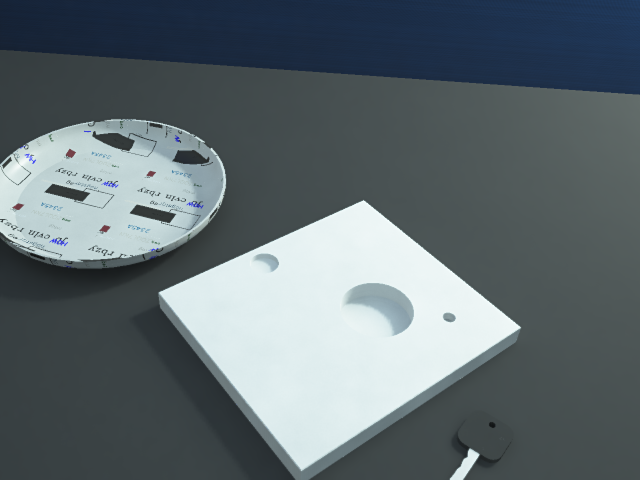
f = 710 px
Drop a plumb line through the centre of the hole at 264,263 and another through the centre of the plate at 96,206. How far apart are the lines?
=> 141 millimetres
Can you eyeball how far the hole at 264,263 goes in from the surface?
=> 5 millimetres
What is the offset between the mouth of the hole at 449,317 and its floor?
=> 6 millimetres
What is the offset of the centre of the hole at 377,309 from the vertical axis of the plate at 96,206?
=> 225 millimetres
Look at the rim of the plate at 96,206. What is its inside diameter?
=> 170 millimetres
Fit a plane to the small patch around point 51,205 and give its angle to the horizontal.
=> 0 degrees
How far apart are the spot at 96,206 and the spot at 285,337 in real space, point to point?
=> 196 millimetres
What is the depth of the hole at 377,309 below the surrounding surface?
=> 12 millimetres
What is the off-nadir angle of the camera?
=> 49 degrees
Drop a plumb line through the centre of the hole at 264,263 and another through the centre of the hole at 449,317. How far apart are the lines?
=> 129 millimetres
